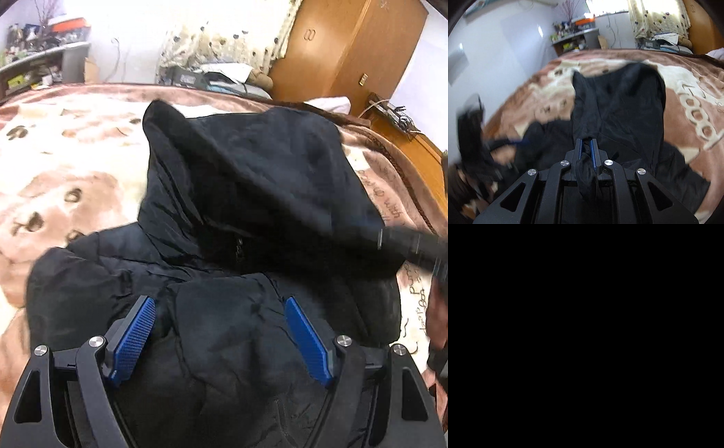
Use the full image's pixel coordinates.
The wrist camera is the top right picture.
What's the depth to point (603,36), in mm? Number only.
1370
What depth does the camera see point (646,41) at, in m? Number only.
0.925
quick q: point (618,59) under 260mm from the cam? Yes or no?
No.
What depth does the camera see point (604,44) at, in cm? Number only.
139.4
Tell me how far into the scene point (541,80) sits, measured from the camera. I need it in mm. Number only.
692
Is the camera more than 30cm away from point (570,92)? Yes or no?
Yes.
